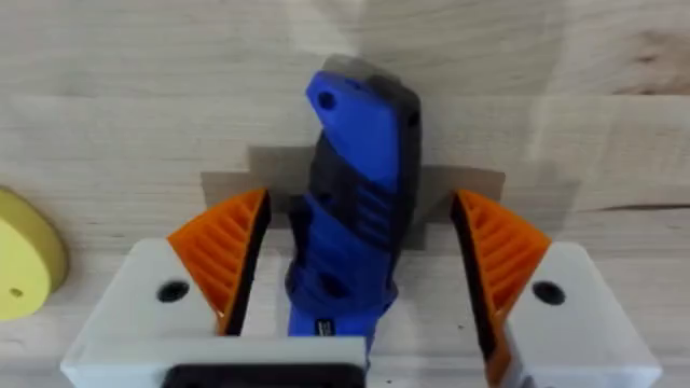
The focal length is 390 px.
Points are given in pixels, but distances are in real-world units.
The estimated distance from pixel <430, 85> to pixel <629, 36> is 8.7 cm.
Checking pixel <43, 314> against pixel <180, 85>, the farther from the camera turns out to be pixel <43, 314>.
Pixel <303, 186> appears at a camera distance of 20.6 cm.
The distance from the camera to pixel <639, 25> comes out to 16.9 cm.
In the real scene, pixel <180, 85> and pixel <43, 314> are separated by 18.7 cm, point to point.
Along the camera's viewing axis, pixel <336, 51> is 17.4 cm out.
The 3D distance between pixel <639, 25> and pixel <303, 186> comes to 16.8 cm.
